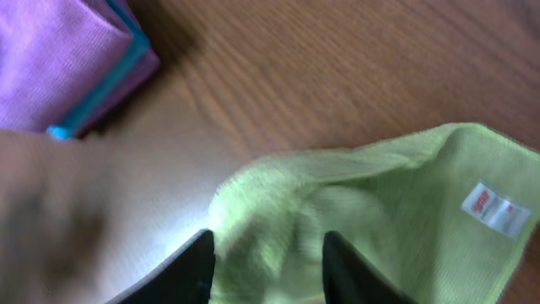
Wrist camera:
### Of the two sideways gaps around the cloth at (381, 191), is the gap to the left border the smaller one?
No.

### If the gripper moved left, as seen from its wrist camera, would that carry it toward the white tag at (490, 207)?
No.

### Drag the white tag at (490, 207) horizontally toward the nearest side edge of the frame. Which of its sides is at the back, left or right?
Left.

